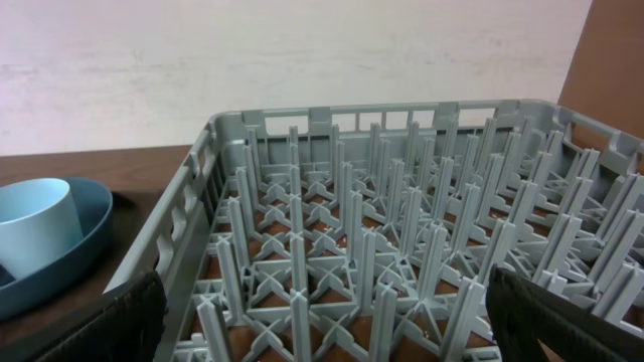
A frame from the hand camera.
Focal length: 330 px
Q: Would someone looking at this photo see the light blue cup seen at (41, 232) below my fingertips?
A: No.
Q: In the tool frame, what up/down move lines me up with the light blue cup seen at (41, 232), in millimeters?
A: Down by 86mm.
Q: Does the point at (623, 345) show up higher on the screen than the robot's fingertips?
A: No.
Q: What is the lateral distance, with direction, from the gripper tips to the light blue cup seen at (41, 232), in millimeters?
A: Left by 239mm.
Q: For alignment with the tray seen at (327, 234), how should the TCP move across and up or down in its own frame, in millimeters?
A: Right by 7mm, down by 126mm.
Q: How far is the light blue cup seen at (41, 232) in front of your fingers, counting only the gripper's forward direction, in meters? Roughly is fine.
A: About 0.16m.
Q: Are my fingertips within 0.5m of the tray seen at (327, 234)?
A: Yes.
